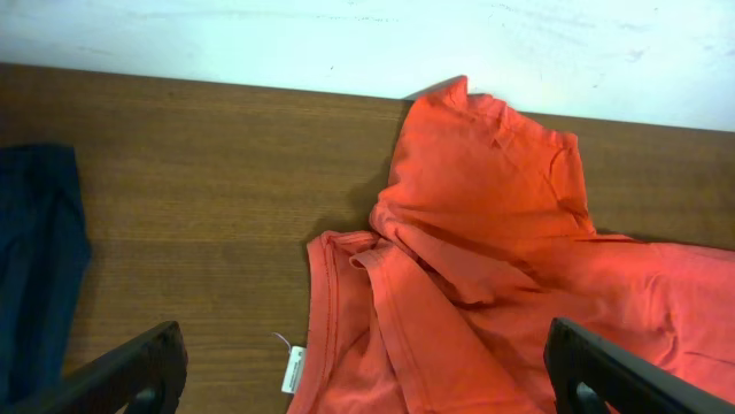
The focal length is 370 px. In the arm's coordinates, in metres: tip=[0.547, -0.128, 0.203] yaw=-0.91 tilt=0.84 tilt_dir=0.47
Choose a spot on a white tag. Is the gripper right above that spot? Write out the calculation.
White tag: at (294, 369)
Spot straight below the gripper: (310, 346)
Offset right in the picture: about -0.011 m
Offset up in the picture: about -0.016 m
Picture right, in the arm's axes = (cos(yaw), sin(yaw)) = (cos(-0.91), sin(-0.91)) = (0.614, -0.790)
Picture up, in the arm's axes = (-sin(yaw), cos(yaw)) = (0.790, 0.614)
Move = offset right * picture right + offset up * picture up = -0.011 * (0.614, -0.790) + (-0.016) * (0.790, 0.614) = (-0.019, -0.001) m
New position = tip + move = (0.547, -0.128) + (-0.019, -0.001) = (0.528, -0.129) m
Length of the move = sqrt((-0.019)^2 + (-0.001)^2) = 0.019 m
Lined up (within 0.02 m)? 0.019 < 0.02, so yes
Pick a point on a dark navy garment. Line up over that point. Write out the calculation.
Dark navy garment: at (44, 246)
Spot straight below the gripper: (310, 346)
Offset right in the picture: about -0.184 m
Offset up in the picture: about 0.061 m
Picture right, in the arm's axes = (cos(yaw), sin(yaw)) = (cos(-0.91), sin(-0.91)) = (0.614, -0.790)
Picture up, in the arm's axes = (-sin(yaw), cos(yaw)) = (0.790, 0.614)
Move = offset right * picture right + offset up * picture up = -0.184 * (0.614, -0.790) + 0.061 * (0.790, 0.614) = (-0.065, 0.183) m
New position = tip + move = (0.547, -0.128) + (-0.065, 0.183) = (0.482, 0.055) m
Length of the move = sqrt((-0.065)^2 + 0.183^2) = 0.194 m
Already lined up (within 0.02 m)? 0.194 >= 0.02, so no
